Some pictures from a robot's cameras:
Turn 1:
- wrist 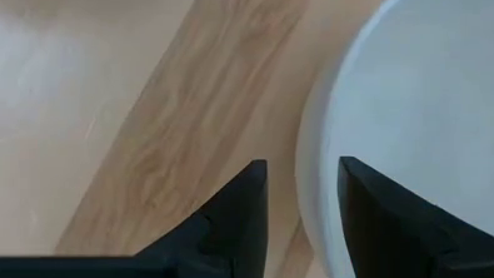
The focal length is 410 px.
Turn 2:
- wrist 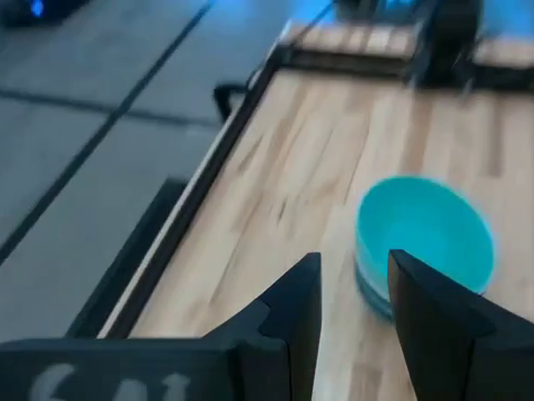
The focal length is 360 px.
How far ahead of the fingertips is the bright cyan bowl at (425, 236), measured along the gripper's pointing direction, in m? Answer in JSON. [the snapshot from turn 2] {"answer_m": 0.300}
